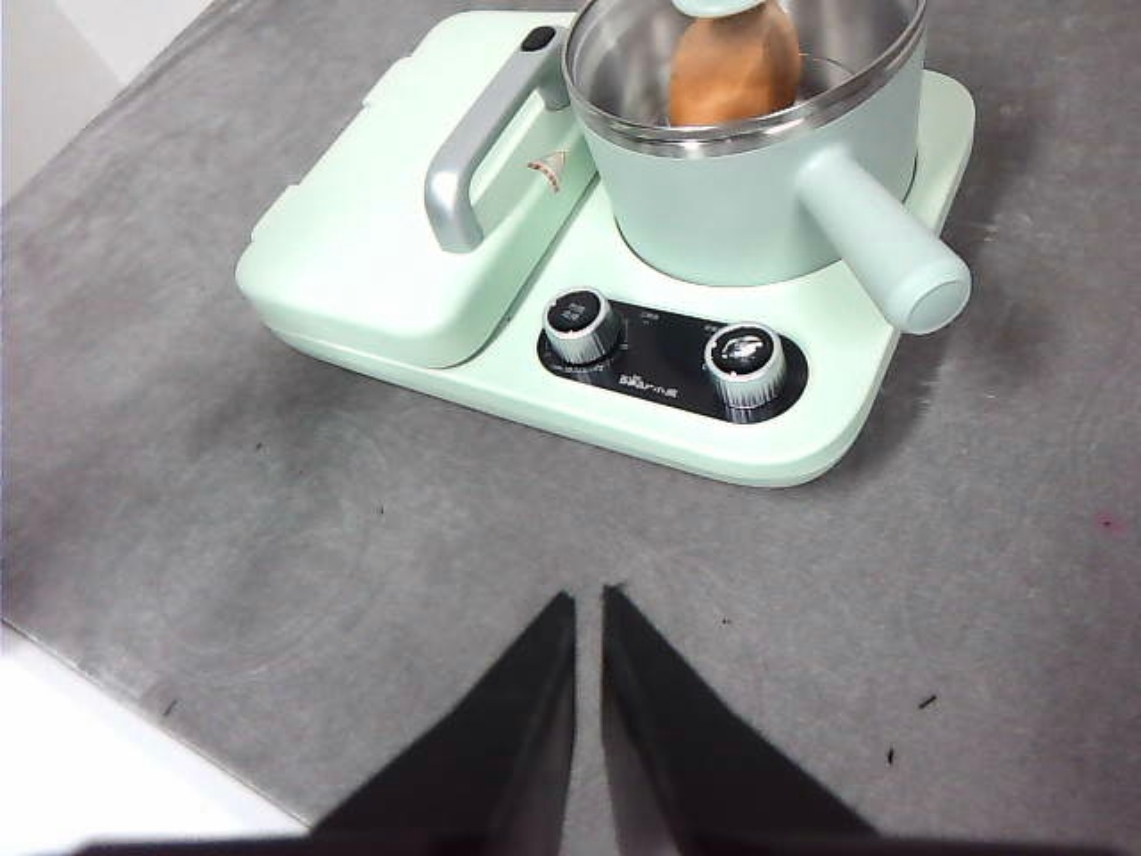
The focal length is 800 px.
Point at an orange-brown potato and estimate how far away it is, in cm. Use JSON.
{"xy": [731, 70], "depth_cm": 35.3}
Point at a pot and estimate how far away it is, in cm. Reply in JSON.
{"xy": [751, 195], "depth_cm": 33.7}
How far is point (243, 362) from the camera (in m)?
0.550
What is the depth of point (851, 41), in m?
0.369
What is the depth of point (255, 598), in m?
0.439
